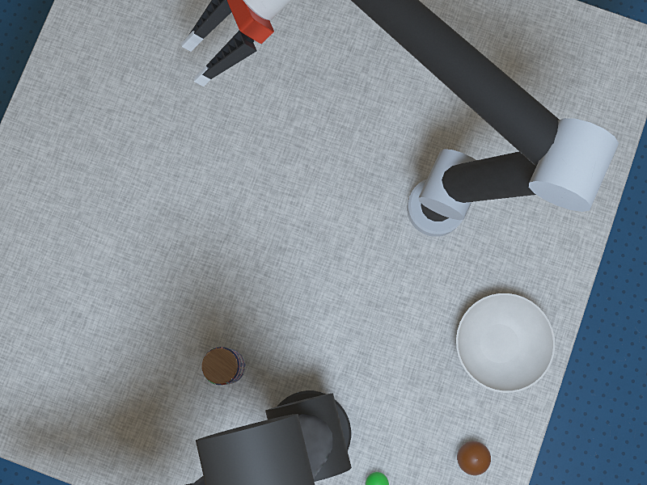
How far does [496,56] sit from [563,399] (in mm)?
1024

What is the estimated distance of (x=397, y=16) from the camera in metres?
1.146

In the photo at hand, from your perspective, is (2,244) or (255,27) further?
(2,244)

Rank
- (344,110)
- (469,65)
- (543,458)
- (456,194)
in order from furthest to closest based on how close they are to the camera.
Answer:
(543,458)
(344,110)
(456,194)
(469,65)

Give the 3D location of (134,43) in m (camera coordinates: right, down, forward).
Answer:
(-0.348, -0.367, 1.591)

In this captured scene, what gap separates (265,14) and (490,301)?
24.15 inches

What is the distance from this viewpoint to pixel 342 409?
146.2 cm

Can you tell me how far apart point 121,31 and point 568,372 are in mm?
1396

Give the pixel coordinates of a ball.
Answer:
[474, 457]

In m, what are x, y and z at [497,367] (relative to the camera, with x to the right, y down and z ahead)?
(0.303, 0.217, 1.501)

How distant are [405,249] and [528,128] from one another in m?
0.533

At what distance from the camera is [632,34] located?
62.96 inches

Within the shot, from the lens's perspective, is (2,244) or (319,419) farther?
(2,244)

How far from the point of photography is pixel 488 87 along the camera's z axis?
1.067 m

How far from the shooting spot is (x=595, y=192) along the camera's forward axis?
3.303 feet

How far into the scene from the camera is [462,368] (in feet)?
4.941

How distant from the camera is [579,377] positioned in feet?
7.325

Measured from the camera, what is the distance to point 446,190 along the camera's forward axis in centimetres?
130.6
